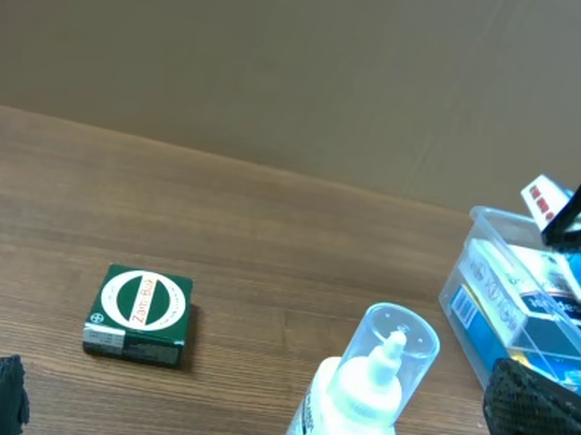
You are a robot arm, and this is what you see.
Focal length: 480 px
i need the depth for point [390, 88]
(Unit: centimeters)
approx. 58.5cm
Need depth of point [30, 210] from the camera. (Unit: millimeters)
approx. 400mm
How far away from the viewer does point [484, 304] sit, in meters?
approx. 0.406m
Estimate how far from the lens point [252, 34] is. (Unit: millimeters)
approx. 538mm
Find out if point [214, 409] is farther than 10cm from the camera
yes
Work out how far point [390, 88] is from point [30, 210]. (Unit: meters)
approx. 0.421m
